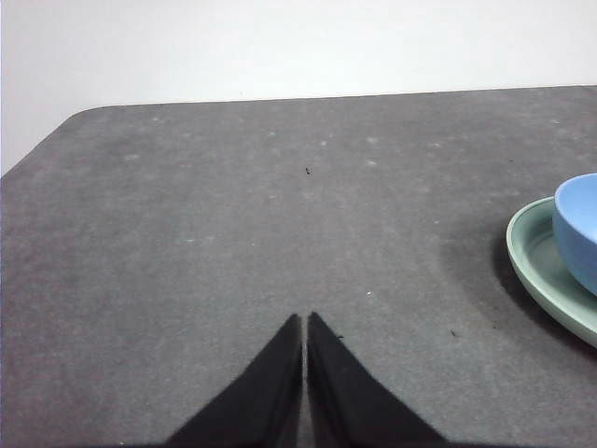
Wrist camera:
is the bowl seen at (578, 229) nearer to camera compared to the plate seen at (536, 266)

yes

